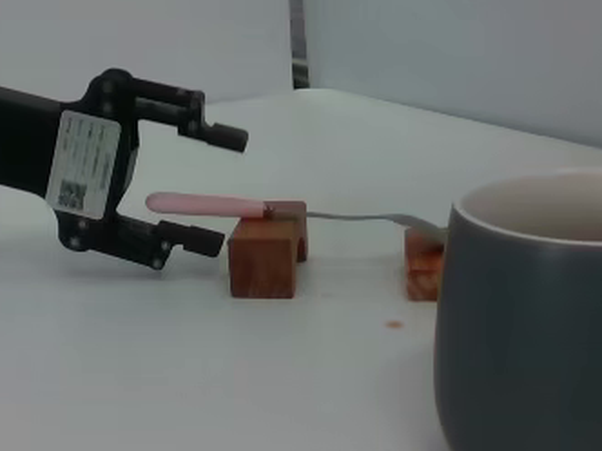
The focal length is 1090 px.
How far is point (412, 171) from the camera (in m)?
0.716
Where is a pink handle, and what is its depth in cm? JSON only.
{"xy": [165, 201], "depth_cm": 54.3}
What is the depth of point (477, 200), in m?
0.354
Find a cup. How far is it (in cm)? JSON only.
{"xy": [593, 343], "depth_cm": 30.1}
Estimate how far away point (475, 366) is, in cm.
32.5
